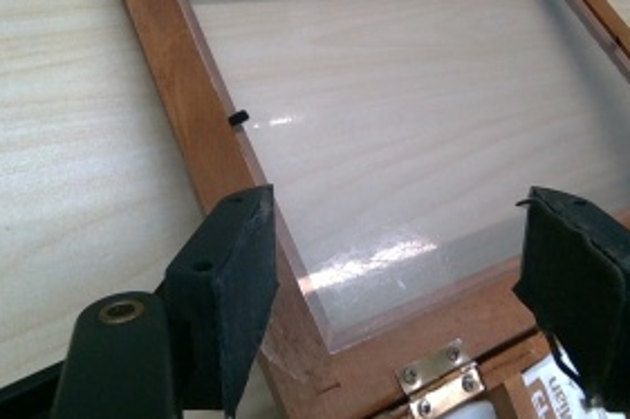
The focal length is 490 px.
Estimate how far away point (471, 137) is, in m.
0.240
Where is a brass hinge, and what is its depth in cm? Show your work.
Location: (438, 379)
Edge pixels: (427, 357), (452, 407)
Apparent span = √((452 − 427)² + (407 − 357)²) = 56 px
Actual span ≈ 1.5 cm
Distance = focal length × actual span / apparent span = 490 × 1.5 / 56 = 13.1 cm
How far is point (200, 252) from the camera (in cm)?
7.5
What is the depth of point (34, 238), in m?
0.152
